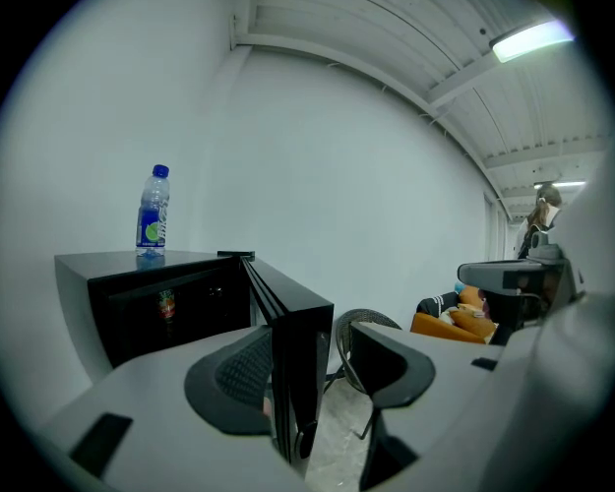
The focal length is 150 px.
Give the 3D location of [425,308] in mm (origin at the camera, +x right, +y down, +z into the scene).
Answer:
(1040, 550, 1042)

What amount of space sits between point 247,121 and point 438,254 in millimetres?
1900

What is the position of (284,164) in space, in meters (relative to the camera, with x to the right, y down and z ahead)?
(-0.133, -0.475, 0.801)

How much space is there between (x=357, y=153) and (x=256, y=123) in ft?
2.302

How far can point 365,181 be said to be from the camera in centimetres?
94.0

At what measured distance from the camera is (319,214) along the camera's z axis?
0.860 metres

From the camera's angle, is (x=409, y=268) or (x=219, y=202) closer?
(x=219, y=202)

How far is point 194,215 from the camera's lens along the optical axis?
660 mm

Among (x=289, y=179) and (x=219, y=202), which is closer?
(x=219, y=202)

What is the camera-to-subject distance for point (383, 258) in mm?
979

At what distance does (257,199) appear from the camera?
2.529 feet

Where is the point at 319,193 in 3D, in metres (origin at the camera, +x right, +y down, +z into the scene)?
(0.070, -0.315, 0.857)

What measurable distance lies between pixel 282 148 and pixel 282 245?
0.586 meters

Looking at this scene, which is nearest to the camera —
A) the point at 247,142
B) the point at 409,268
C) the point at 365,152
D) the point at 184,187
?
the point at 184,187

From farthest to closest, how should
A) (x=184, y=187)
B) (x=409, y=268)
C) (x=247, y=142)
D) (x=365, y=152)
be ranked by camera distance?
(x=409, y=268) → (x=365, y=152) → (x=247, y=142) → (x=184, y=187)

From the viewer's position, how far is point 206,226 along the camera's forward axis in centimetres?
70.5

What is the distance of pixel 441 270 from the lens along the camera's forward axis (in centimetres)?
118.0

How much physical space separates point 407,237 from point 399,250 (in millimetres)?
138

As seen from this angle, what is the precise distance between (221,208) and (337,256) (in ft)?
2.339

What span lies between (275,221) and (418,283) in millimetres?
1261

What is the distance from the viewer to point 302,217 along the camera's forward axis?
836 millimetres

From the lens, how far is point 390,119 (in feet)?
3.370

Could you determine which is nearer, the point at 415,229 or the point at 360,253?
the point at 360,253
